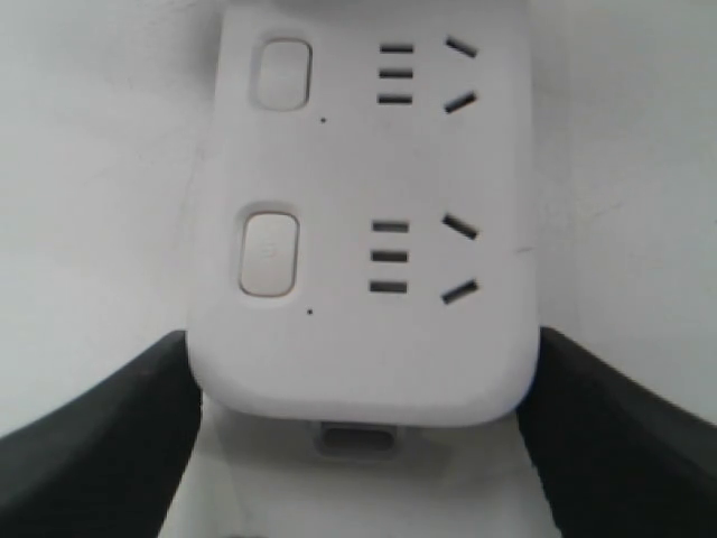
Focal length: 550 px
what depth is the strip seen at (359, 336) at
Use centimetres. Tell me briefly. -> Estimated at 9.9 cm.
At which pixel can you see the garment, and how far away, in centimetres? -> I can't see the garment here.
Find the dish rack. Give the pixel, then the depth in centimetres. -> I don't see a dish rack.
